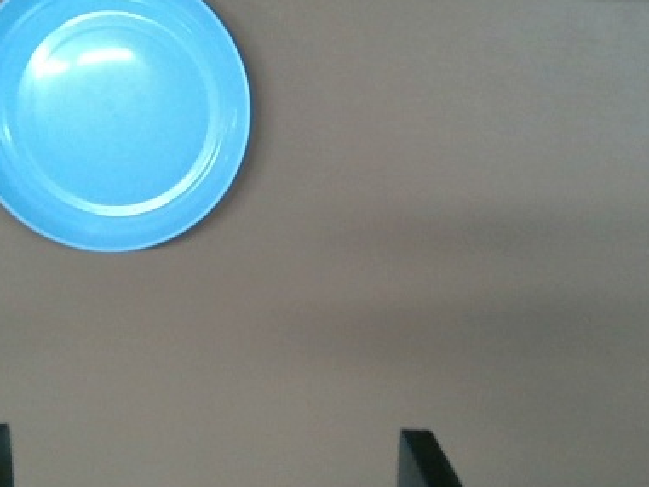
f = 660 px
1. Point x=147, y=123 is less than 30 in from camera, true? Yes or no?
yes
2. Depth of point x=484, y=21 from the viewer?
It's 47.6 cm away.
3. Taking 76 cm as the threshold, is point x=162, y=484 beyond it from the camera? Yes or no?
no
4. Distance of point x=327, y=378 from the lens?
Approximately 52.0 cm.
